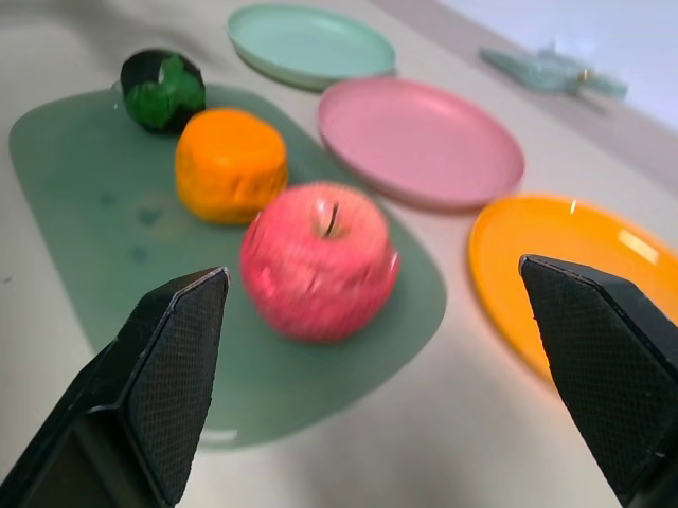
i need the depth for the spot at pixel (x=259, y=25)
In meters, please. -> 0.516 m
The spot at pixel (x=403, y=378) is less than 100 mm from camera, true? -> no
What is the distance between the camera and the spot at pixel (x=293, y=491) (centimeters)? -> 18.6 cm
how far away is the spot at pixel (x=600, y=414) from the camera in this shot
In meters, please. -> 0.074 m
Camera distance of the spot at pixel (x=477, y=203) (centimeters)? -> 34.5 cm
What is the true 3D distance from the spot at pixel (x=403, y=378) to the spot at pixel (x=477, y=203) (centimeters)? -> 17.5 cm
